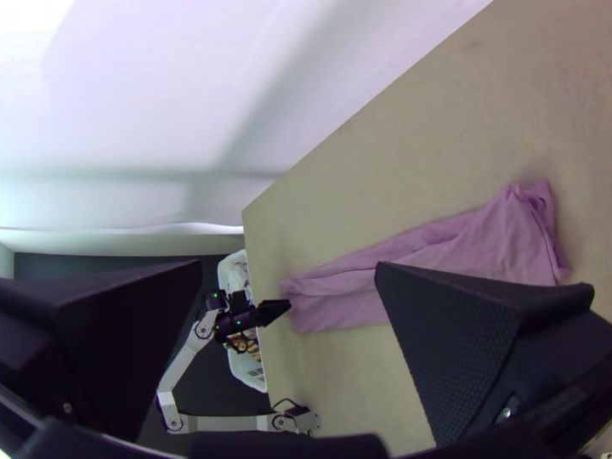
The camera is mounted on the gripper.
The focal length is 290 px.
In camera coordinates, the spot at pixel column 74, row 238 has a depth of 1.108 m.
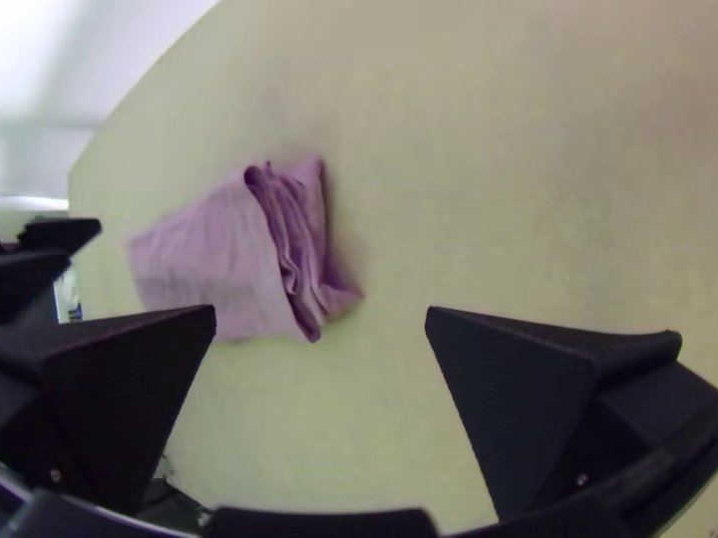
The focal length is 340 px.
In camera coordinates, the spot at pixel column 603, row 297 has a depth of 0.184 m.
